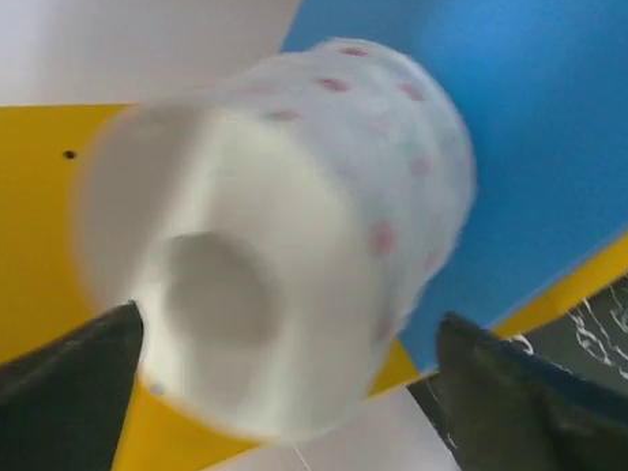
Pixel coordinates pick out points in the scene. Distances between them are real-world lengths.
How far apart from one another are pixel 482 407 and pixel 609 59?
130 mm

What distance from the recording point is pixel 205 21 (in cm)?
38.1

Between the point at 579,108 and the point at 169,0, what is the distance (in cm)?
28.0

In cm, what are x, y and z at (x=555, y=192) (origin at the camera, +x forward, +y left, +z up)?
(20.0, -8.8, 1.6)

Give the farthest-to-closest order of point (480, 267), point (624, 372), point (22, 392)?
point (624, 372)
point (480, 267)
point (22, 392)

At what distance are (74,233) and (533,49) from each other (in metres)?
0.198

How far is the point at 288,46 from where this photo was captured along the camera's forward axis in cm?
31.1

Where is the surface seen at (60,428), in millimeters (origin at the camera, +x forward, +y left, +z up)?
(96, 47, -36)

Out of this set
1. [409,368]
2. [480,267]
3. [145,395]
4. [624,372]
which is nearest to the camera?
[145,395]

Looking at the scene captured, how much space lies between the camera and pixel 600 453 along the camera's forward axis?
0.069 meters

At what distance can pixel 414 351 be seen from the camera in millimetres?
268

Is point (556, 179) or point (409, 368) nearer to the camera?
point (556, 179)

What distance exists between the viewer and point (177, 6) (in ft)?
1.197

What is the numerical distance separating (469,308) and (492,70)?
0.329 ft

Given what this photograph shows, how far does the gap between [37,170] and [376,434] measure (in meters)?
0.361

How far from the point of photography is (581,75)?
186mm

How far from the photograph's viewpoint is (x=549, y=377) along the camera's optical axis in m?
0.096

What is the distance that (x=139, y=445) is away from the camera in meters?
0.192

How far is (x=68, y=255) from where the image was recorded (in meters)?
0.221

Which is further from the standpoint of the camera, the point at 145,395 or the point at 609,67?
the point at 145,395

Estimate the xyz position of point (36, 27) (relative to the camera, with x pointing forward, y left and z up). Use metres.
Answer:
(0.334, 0.176, 0.132)

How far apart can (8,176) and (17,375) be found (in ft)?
0.576

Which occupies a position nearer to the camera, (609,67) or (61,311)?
(609,67)
